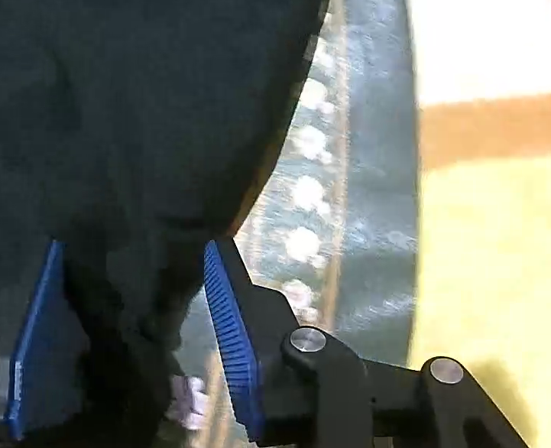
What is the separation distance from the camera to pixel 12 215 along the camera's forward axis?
148 mm

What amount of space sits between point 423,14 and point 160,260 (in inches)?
5.26

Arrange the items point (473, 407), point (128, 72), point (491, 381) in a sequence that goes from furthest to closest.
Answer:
1. point (128, 72)
2. point (491, 381)
3. point (473, 407)

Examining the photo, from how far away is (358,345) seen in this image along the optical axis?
0.492 ft

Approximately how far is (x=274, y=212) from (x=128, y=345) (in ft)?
0.22

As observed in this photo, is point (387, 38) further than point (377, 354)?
Yes

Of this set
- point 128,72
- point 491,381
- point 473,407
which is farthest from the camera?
point 128,72

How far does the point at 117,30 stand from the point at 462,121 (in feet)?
0.45

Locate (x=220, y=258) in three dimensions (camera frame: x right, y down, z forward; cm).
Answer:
(-1.3, 0.8, 11.0)

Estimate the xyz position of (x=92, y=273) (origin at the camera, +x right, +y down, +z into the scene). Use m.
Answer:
(-0.058, 0.017, 0.144)

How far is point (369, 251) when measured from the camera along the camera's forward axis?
0.16m

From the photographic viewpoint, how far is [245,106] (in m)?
0.16

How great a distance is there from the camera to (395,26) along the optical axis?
6.62 inches

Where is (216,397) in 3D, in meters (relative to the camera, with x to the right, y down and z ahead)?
(-0.016, 0.058, 0.150)

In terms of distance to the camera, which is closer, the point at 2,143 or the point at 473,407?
the point at 473,407

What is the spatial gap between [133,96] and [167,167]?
3.1cm

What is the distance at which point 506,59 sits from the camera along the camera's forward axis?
16.1 cm

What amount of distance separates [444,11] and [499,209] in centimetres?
7.7

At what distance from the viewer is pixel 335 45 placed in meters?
0.17

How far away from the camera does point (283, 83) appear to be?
0.16m

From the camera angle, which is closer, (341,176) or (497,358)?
(497,358)

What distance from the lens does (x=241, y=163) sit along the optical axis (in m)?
0.16
